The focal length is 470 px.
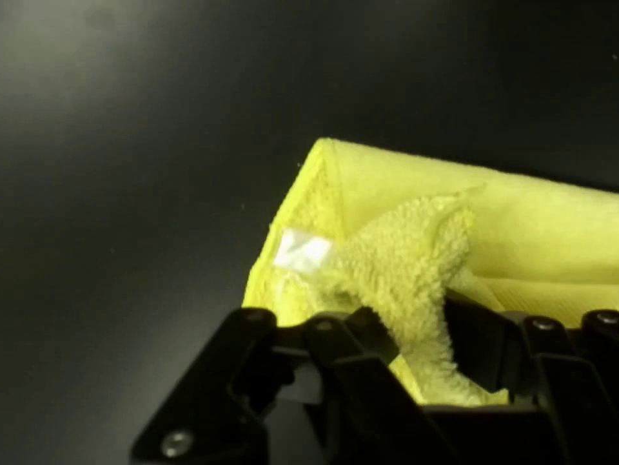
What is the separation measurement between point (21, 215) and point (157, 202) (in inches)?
2.74

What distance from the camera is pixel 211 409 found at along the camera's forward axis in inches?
3.67

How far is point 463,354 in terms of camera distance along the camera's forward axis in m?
0.14

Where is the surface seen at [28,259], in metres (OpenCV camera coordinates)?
(-0.138, 0.014, 0.238)

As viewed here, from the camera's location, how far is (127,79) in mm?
211

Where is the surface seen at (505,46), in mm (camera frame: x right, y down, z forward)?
(78, -74, 186)

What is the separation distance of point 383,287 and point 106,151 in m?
0.14

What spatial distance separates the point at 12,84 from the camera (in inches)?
8.58

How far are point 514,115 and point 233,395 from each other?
0.524ft

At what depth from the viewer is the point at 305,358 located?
116 mm

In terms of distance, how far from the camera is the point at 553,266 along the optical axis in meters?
0.19

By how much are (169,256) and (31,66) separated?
0.10 meters

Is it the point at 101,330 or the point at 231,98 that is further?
the point at 101,330

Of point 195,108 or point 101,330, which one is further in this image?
point 101,330

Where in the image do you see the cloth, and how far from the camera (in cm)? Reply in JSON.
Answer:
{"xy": [607, 225], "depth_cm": 18.4}

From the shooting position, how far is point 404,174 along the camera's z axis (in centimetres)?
19.0

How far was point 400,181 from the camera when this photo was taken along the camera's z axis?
19.0 cm

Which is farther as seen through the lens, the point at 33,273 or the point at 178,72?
the point at 33,273
